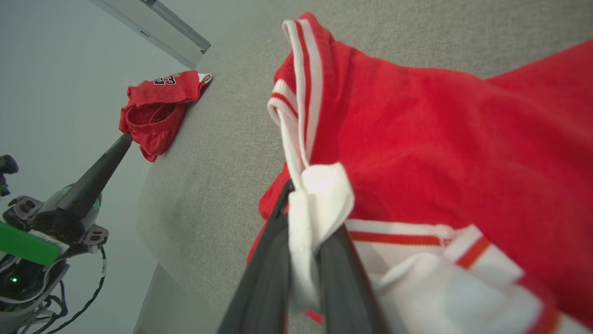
**Question:** The surface at (393,90) and the surface at (172,156): which of them is farther from the lens?
**Answer:** The surface at (172,156).

**Question:** The surface at (210,148) and the surface at (88,74): which of them is farther from the lens?
**Answer:** The surface at (88,74).

**Question:** Compute the norm of the vector from the surface at (373,173) to the surface at (172,156). No need to be exact.
**Answer:** 38 cm.

